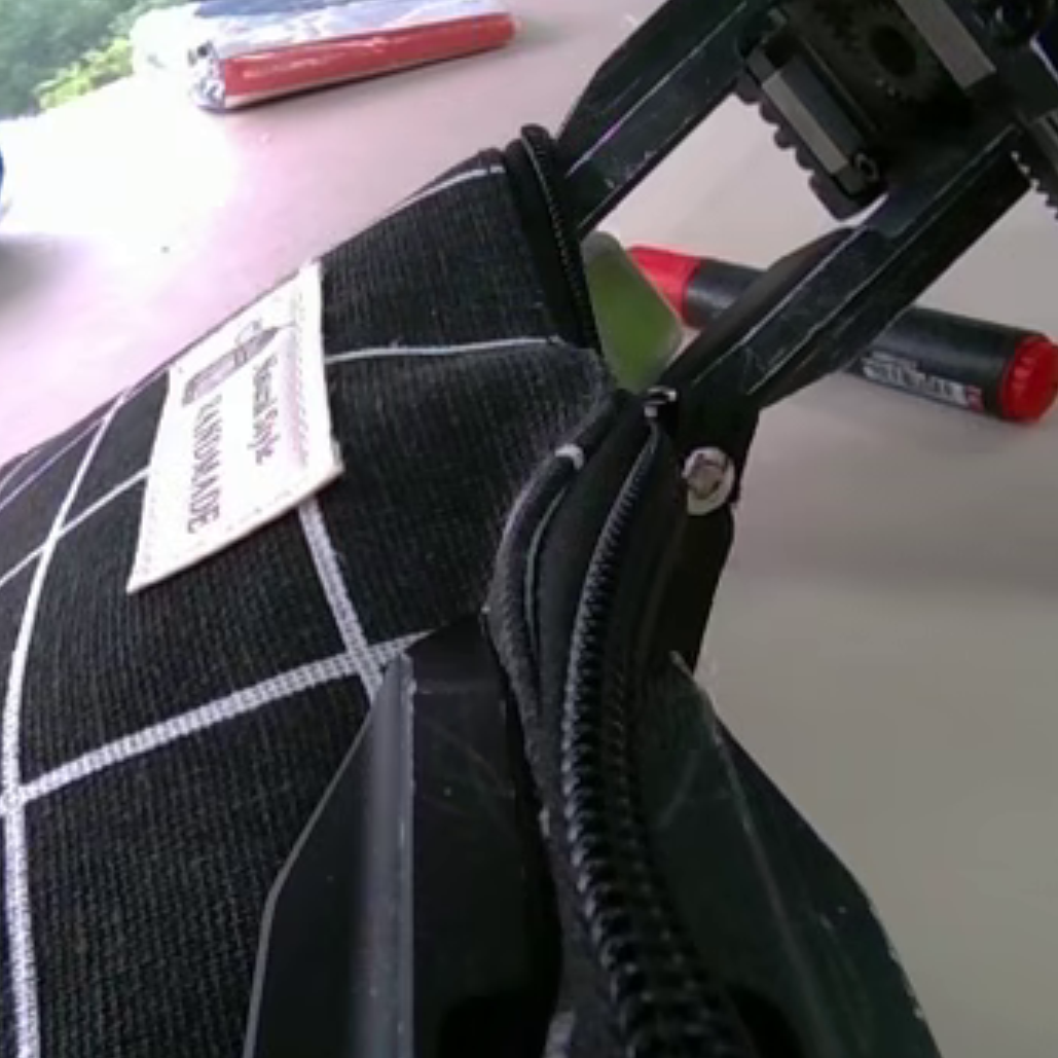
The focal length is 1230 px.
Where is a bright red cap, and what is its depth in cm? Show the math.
Pixel: (1034, 371)
Edge pixels: (1012, 421), (1052, 341)
Size in pixels = sqrt((1052 - 1012)**2 + (421 - 341)**2) = 89 px
True size ~ 1.7 cm
Distance = focal length * true size / size in pixels = 1230 * 1.7 / 89 = 23.5 cm
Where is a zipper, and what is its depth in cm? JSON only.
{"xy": [658, 1000], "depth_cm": 6.2}
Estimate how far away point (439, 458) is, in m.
0.118
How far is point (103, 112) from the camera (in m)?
0.645
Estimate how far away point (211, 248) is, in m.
0.430
